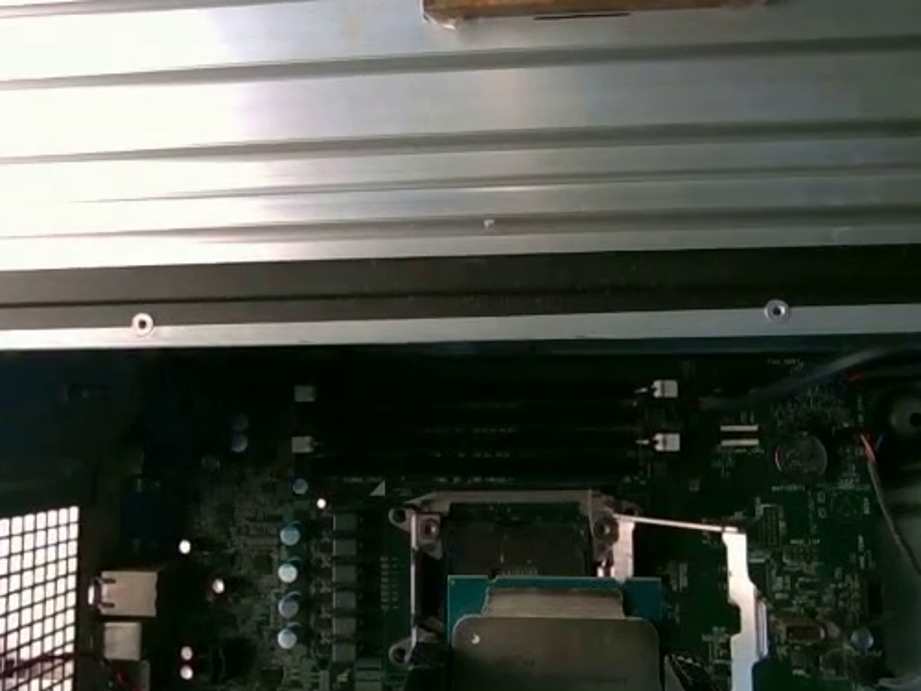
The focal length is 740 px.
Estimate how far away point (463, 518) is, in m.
0.298
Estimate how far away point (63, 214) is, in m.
0.348
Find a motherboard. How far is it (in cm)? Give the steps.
Position in the image: (288, 463)
Edge pixels: (124, 523), (873, 564)
Size in pixels = sqrt((873 - 124)^2 + (564 - 523)^2) = 750 px
Physical size ≈ 30.2 cm
Distance from the camera = focal length * physical size / size in pixels = 740 * 30.2 / 750 = 29.8 cm
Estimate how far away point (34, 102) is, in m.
0.354
